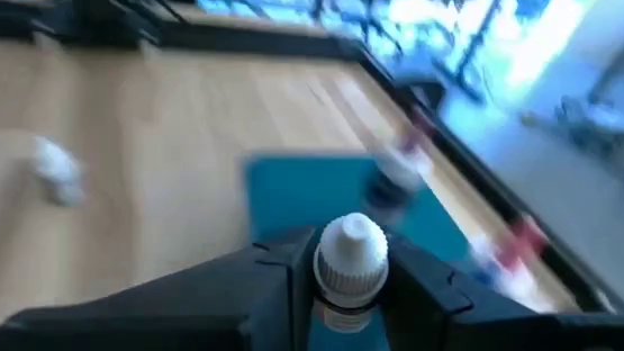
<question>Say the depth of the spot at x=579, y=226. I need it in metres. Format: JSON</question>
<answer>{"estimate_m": 1.783}</answer>
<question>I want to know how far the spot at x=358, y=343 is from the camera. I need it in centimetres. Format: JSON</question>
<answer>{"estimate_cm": 22.4}</answer>
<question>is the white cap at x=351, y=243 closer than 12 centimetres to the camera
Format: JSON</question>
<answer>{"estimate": true}</answer>
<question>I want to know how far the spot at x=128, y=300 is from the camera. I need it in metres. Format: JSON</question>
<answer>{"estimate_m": 0.049}</answer>
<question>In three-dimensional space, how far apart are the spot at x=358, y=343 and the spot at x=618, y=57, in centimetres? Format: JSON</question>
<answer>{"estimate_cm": 383.3}</answer>
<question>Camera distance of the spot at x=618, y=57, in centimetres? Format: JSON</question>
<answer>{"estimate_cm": 295.3}</answer>
